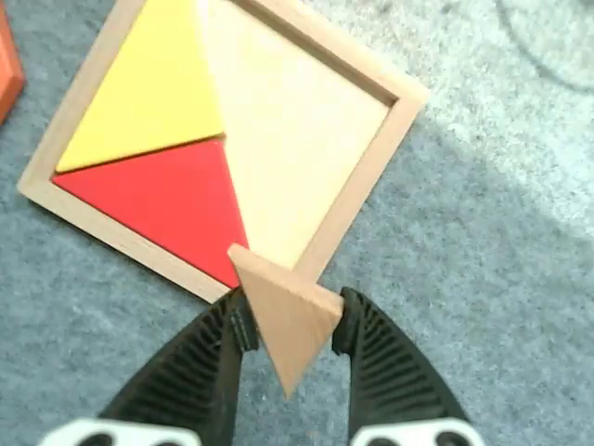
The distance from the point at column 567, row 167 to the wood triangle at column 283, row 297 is 149 mm.
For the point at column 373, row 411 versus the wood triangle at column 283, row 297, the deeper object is the wood triangle at column 283, row 297.
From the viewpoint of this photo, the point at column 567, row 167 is 187 mm away.
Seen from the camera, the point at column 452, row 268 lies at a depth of 187 mm.
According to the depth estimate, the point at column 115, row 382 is 182 mm from the camera.
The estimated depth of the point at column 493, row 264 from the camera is 188 mm.
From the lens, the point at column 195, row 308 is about 182 mm away.
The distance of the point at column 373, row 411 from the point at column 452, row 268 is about 120 mm.
